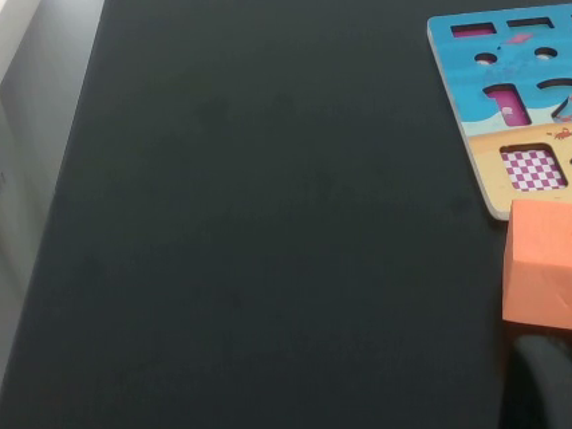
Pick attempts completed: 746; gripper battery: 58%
Let me know the depth of the orange block at x=555, y=266. Give it in cm.
=> I'd say 30.5 cm.
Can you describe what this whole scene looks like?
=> A dark, mostly empty surface fills most of the view, with a pale area along the left edge. On the right are a colourful board with cut-out shapes and a plain orange block, partly cut off by the edge of the photo. A blurry dark shape sits in the bottom right corner.
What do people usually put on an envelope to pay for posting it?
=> A postage stamp
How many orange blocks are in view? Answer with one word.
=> One
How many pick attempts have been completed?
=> 746 pick attempts have been completed.
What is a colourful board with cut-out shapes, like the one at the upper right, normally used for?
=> Fitting matching puzzle pieces into it
